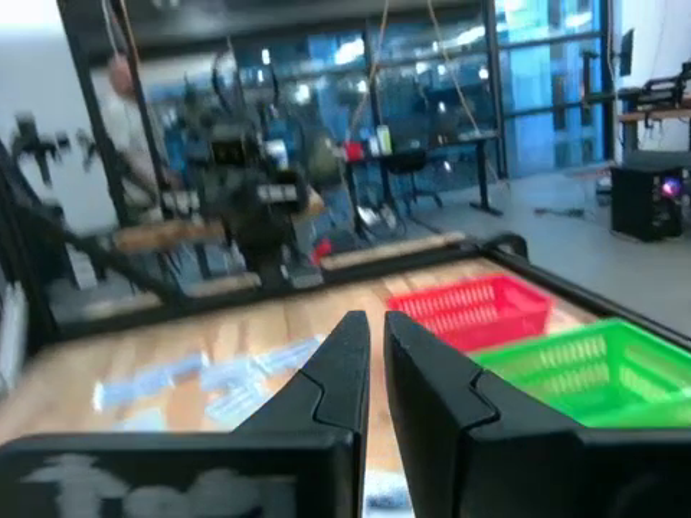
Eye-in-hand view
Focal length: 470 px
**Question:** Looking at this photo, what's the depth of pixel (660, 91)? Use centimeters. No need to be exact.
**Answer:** 322cm

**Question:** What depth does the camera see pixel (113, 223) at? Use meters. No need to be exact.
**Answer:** 2.04m

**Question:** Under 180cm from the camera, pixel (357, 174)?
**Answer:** no

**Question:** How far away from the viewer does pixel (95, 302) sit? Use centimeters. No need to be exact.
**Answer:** 82cm

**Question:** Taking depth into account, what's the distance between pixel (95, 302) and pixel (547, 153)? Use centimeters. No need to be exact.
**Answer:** 447cm

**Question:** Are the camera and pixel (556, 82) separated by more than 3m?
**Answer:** yes

